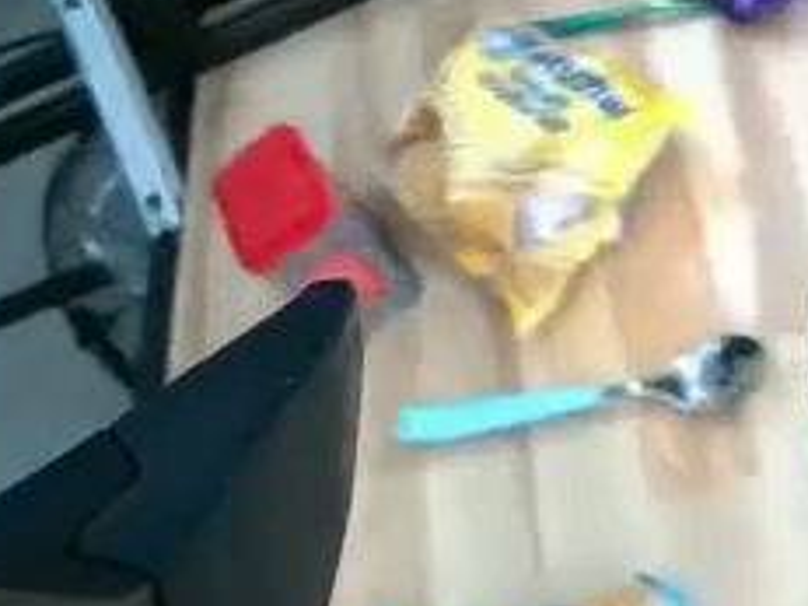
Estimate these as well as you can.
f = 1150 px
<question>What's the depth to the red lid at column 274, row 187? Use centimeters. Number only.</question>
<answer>47.6</answer>
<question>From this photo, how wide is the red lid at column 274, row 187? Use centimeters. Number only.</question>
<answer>4.5</answer>
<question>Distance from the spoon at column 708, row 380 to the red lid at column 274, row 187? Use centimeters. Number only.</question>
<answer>19.3</answer>
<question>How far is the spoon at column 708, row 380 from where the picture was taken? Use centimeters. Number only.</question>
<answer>41.6</answer>
